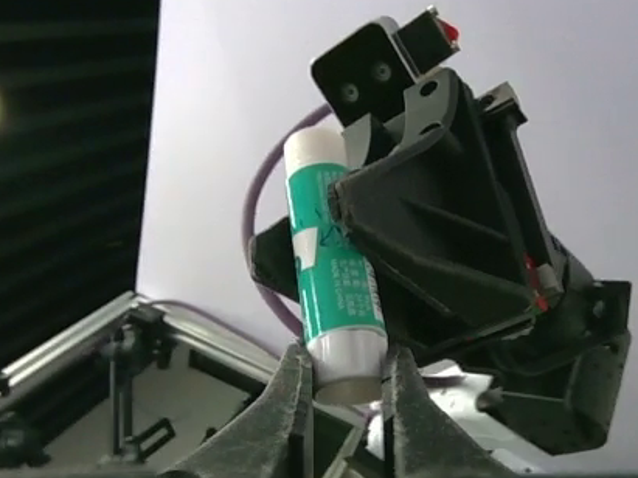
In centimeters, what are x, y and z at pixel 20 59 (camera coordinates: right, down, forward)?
(-114.5, -69.0, 252.4)

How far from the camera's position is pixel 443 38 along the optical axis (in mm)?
272

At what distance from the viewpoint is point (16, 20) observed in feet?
8.099

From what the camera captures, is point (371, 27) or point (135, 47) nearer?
point (371, 27)

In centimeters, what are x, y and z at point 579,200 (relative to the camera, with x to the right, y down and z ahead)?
(29.5, -4.4, 66.4)

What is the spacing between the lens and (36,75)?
2606mm

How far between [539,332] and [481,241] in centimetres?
10.9

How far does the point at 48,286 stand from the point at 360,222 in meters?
3.280

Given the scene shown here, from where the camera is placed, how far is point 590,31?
0.599m

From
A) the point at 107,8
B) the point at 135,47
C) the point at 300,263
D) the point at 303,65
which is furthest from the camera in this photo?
the point at 135,47

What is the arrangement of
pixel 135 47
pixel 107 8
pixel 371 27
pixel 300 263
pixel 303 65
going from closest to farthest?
pixel 300 263 < pixel 371 27 < pixel 303 65 < pixel 107 8 < pixel 135 47

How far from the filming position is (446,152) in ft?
0.683

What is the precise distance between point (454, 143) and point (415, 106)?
2.5 cm

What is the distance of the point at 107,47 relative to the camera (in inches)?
111.00

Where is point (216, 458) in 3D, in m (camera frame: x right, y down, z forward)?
(-0.014, 0.029, 0.081)

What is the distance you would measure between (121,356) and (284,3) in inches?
21.53

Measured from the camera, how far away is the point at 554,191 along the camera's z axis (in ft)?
2.208

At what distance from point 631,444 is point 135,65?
2.775 metres

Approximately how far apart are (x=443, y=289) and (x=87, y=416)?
127.34 inches

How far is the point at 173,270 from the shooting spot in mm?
970

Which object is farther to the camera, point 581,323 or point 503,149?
point 581,323

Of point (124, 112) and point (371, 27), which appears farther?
point (124, 112)

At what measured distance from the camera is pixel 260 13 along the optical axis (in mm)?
748
